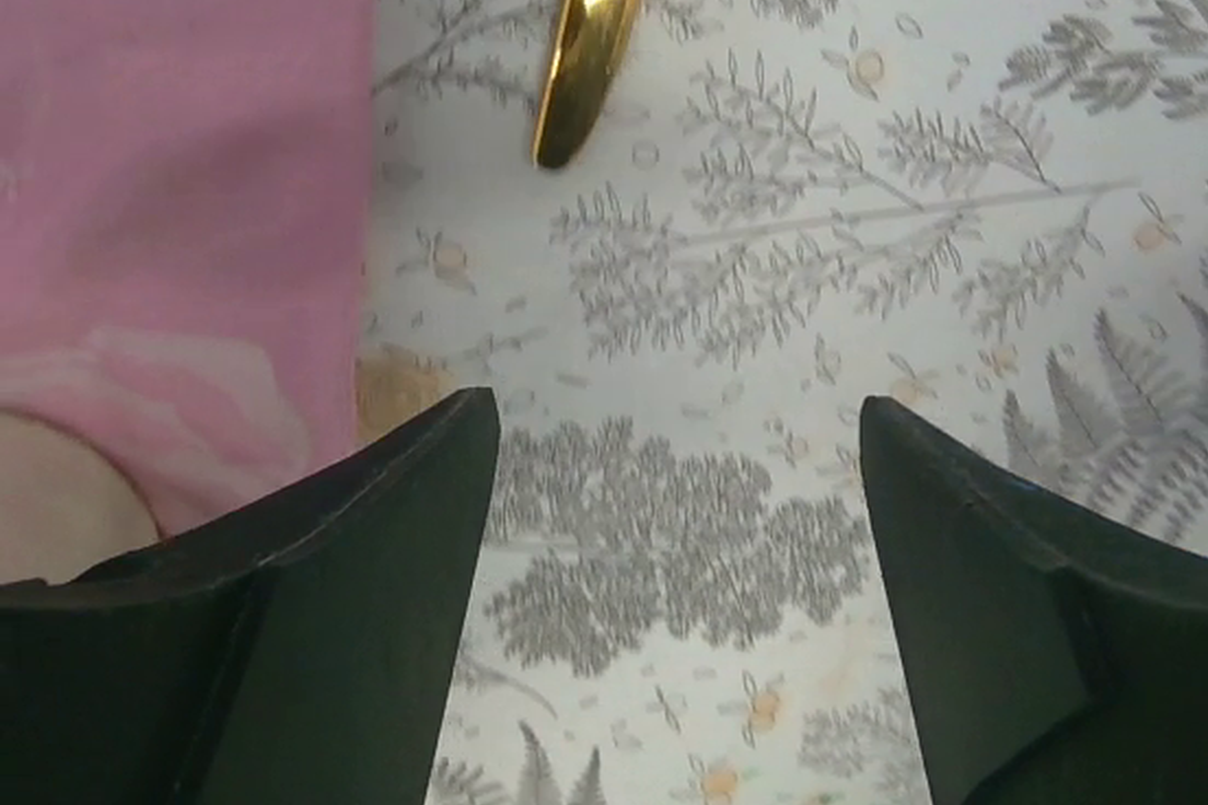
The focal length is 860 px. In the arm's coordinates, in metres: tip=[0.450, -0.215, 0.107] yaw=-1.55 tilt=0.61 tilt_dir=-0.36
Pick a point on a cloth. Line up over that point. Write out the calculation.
Cloth: at (187, 5)
Spot straight below the gripper: (600, 283)
Offset right in the picture ~ -0.084 m
Offset up in the picture ~ 0.068 m
Picture right, in the arm's axes = (cos(yaw), sin(yaw)) = (cos(-1.55), sin(-1.55)) = (0.021, -1.000)
Picture up, in the arm's axes = (-sin(yaw), cos(yaw)) = (1.000, 0.021)
Move = offset right * picture right + offset up * picture up = -0.084 * (0.021, -1.000) + 0.068 * (1.000, 0.021) = (0.066, 0.085) m
New position = tip + move = (0.450, -0.215) + (0.066, 0.085) = (0.516, -0.130) m
Distance to move = sqrt(0.066**2 + 0.085**2) = 0.108 m
Lined up before the move (within 0.02 m)? 0.108 >= 0.02, so no
